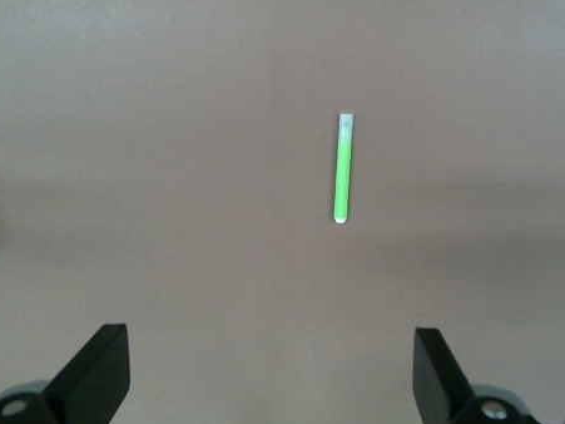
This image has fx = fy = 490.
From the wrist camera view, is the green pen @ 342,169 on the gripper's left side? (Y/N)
N

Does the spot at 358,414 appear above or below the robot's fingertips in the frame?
below

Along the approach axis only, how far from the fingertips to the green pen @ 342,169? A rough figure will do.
42 cm

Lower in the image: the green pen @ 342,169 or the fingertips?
the fingertips

